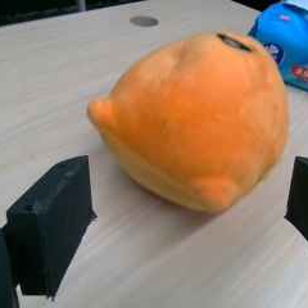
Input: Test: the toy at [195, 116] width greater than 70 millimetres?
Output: Yep.
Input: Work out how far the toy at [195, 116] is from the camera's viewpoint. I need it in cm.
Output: 15.8 centimetres.
